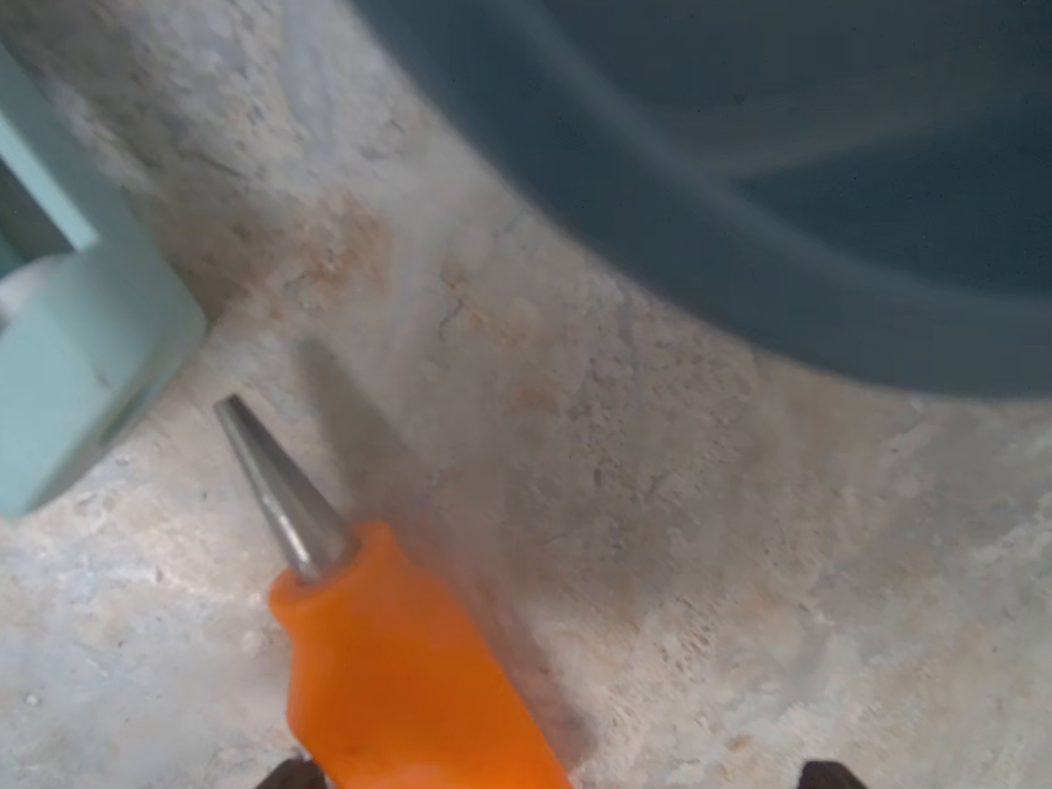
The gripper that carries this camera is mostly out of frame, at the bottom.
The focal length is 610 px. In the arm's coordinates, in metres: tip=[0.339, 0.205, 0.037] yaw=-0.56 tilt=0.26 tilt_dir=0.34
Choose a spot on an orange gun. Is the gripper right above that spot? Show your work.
Orange gun: at (429, 708)
Spot straight below the gripper: (557, 767)
Gap right in the picture: about -0.020 m
Gap up in the picture: about 0.015 m
Picture right, in the arm's axes = (cos(yaw), sin(yaw)) = (cos(-0.56), sin(-0.56)) = (0.847, -0.531)
Picture up, in the arm's axes = (-sin(yaw), cos(yaw)) = (0.531, 0.847)
Move = gap right * picture right + gap up * picture up = -0.020 * (0.847, -0.531) + 0.015 * (0.531, 0.847) = (-0.009, 0.023) m
New position = tip + move = (0.339, 0.205) + (-0.009, 0.023) = (0.330, 0.228) m
Length of the move = sqrt((-0.009)^2 + 0.023^2) = 0.025 m
Lined up (within 0.02 m)? 0.025 >= 0.02, so no
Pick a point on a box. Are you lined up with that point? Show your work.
Box: at (940, 94)
Spot straight below the gripper: (557, 767)
Gap right in the picture: about 0.058 m
Gap up in the picture: about 0.097 m
Picture right, in the arm's axes = (cos(yaw), sin(yaw)) = (cos(-0.56), sin(-0.56)) = (0.847, -0.531)
Picture up, in the arm's axes = (-sin(yaw), cos(yaw)) = (0.531, 0.847)
Move = gap right * picture right + gap up * picture up = 0.058 * (0.847, -0.531) + 0.097 * (0.531, 0.847) = (0.101, 0.051) m
New position = tip + move = (0.339, 0.205) + (0.101, 0.051) = (0.440, 0.256) m
Length of the move = sqrt(0.101^2 + 0.051^2) = 0.113 m
Lined up (within 0.02 m)? 0.113 >= 0.02, so no
